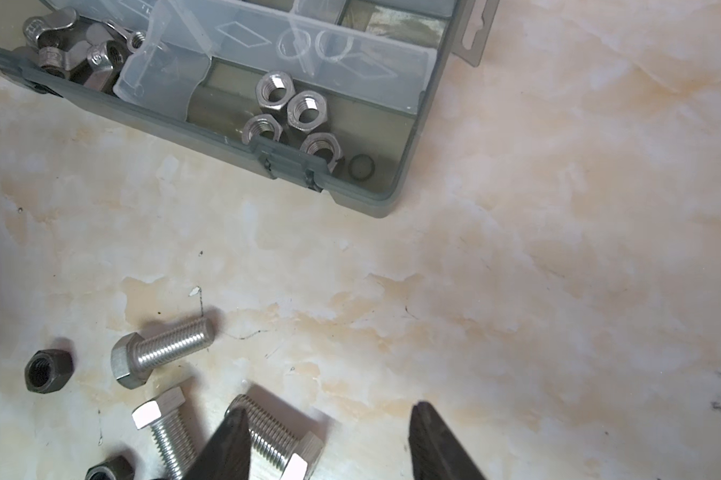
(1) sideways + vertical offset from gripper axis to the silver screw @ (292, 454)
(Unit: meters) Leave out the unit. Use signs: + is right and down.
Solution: (-0.017, 0.079)
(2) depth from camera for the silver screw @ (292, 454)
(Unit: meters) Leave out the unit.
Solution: 0.167
